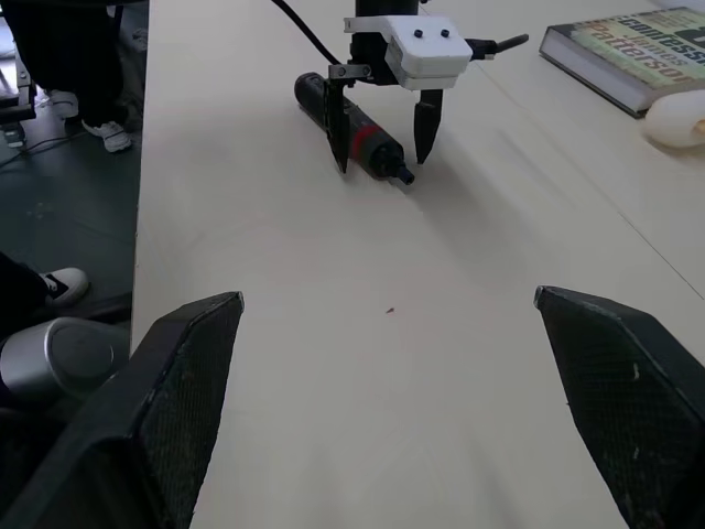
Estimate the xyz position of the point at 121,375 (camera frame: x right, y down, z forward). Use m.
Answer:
(-0.033, 0.017, 0.063)

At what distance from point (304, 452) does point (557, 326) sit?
0.18m

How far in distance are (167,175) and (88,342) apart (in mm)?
200

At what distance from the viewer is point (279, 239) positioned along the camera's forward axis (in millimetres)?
344

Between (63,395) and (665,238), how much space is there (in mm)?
560

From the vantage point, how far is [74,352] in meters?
0.43

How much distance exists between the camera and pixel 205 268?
0.32 meters

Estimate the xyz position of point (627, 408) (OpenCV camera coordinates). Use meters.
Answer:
(0.045, 0.024, 0.069)

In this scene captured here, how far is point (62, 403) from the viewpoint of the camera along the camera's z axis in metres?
0.41

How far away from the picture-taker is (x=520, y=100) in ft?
1.65

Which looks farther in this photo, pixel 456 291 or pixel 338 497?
pixel 456 291

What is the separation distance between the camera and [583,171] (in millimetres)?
418

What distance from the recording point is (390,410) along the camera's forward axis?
0.26m

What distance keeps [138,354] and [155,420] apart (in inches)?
0.51

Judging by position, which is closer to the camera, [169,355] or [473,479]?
[169,355]

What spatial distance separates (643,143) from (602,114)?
0.06 m

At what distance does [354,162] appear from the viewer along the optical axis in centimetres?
40.9

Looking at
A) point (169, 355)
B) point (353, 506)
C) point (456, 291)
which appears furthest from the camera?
point (456, 291)

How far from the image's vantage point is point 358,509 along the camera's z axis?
8.71 inches

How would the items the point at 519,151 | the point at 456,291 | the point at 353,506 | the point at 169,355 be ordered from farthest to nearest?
the point at 519,151
the point at 456,291
the point at 353,506
the point at 169,355

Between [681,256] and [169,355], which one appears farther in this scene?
[681,256]

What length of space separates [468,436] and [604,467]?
0.18 metres

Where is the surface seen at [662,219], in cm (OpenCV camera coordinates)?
(27.6, -3.7, 37.9)
